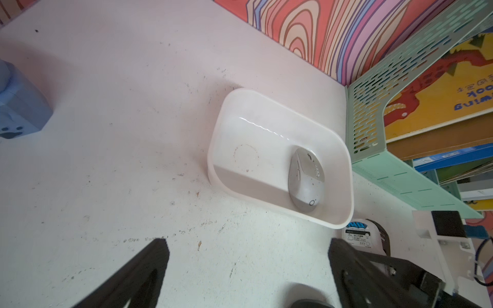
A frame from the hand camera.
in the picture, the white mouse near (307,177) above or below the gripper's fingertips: above
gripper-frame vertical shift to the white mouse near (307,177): down: 8.0 cm
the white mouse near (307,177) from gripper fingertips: 21.9 cm
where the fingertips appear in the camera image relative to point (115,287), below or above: above
